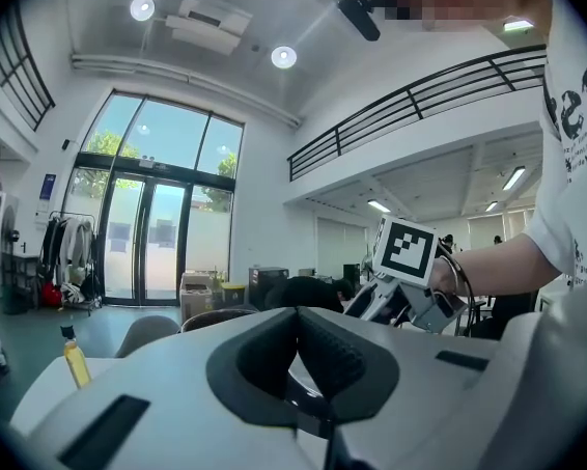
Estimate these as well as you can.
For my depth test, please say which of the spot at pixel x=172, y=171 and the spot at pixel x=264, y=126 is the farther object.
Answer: the spot at pixel x=264, y=126
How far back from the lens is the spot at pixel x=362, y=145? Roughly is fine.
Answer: 259 cm
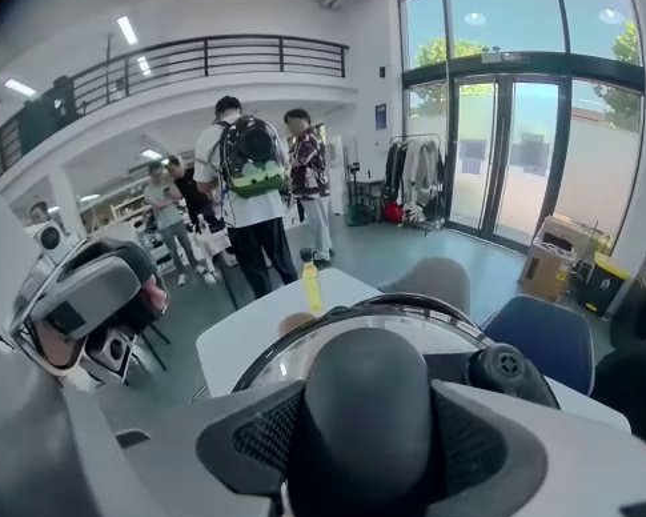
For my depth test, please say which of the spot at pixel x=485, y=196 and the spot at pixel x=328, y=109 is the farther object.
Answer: the spot at pixel x=328, y=109
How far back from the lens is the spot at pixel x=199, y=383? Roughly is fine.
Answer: 142 cm
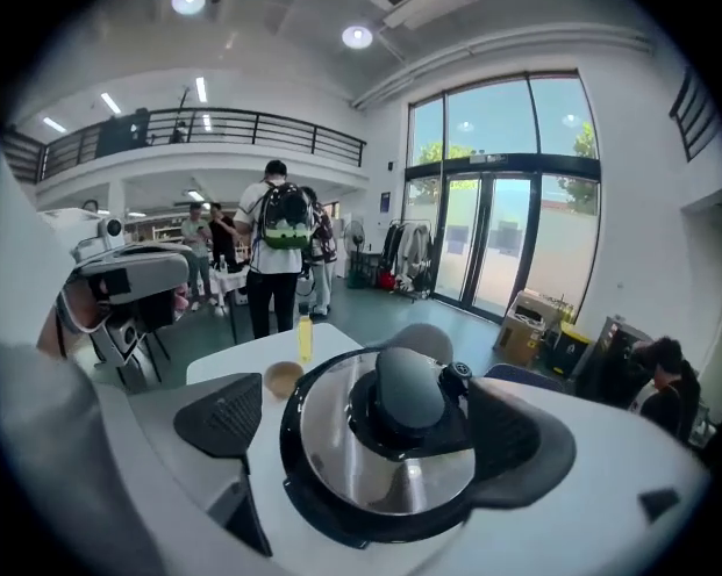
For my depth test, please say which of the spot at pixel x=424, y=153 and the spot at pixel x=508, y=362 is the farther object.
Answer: the spot at pixel x=424, y=153
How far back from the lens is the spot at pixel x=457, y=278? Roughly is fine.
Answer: 331 cm
